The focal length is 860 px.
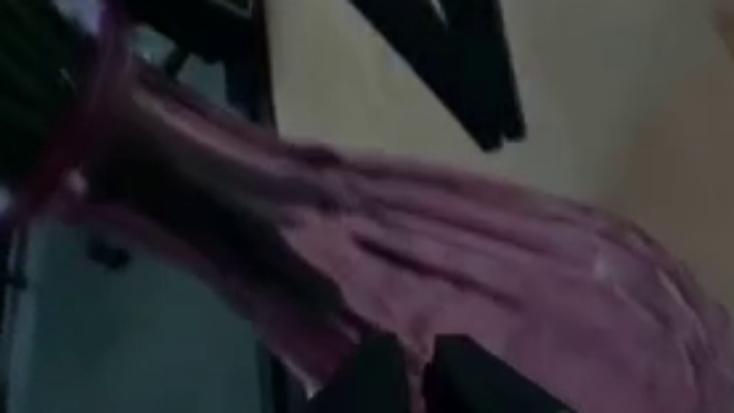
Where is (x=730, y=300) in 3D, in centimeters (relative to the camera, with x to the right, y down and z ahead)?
(7.9, 2.1, 19.0)

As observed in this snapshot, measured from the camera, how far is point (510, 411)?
8.0cm

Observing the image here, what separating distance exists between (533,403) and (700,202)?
13.8cm

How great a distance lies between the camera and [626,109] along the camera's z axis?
22.8 centimetres

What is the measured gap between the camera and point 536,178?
0.788 feet

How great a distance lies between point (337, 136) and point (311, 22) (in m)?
0.06

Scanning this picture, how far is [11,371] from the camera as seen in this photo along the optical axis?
209.3 centimetres

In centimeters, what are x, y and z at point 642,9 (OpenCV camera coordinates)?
(7.5, -5.4, 23.8)

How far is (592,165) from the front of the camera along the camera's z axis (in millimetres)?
230

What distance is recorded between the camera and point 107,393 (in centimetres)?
176.3

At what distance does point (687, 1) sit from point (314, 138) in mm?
140

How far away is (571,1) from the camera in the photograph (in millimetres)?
257

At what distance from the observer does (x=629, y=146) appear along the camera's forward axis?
223mm

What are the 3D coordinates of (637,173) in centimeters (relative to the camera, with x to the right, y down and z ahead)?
(6.8, -0.8, 21.9)

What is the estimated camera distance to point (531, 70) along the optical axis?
0.26 meters
